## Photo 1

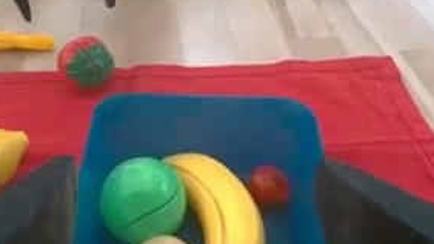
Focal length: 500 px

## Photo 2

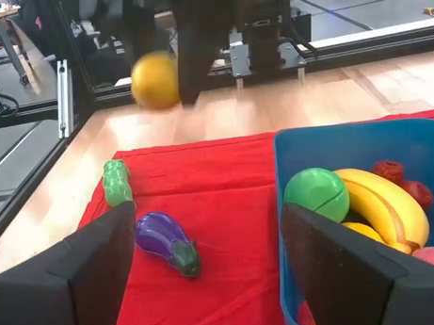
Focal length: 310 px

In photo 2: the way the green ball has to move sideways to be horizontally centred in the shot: left.
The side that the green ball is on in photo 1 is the left.
